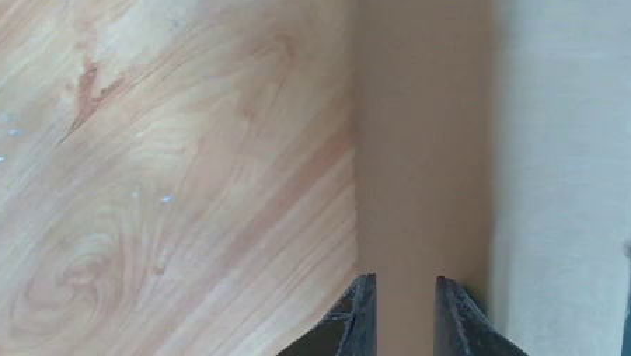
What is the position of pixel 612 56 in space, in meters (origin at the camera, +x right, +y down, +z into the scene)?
(0.060, -0.025, 0.117)

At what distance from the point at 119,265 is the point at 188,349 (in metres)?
0.04

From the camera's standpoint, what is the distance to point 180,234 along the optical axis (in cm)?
23.9

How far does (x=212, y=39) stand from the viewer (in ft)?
0.74

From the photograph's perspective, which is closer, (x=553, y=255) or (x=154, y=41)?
(x=553, y=255)

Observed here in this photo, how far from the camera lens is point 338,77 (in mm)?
241

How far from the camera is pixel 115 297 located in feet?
0.78

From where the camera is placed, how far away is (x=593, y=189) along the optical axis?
13.1cm

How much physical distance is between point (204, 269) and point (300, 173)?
5.3 cm

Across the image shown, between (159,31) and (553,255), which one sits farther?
(159,31)

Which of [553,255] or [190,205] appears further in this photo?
[190,205]

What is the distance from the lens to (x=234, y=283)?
0.25 metres

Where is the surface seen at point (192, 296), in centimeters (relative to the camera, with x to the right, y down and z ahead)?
(-4.7, 4.7, 24.6)

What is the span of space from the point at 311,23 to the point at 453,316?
15.0 centimetres

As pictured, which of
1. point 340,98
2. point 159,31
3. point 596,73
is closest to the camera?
point 596,73

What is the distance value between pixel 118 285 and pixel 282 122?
8.6cm

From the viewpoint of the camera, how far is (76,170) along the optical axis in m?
0.22

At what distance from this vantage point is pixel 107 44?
8.55 inches

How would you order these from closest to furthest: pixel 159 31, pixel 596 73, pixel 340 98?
pixel 596 73 < pixel 159 31 < pixel 340 98

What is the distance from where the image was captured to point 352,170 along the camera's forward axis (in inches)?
9.88

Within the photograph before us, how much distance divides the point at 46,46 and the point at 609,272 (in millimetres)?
185

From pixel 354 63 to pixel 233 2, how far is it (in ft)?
0.16

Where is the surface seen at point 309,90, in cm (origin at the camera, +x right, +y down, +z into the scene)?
(-0.1, -3.3, 23.9)
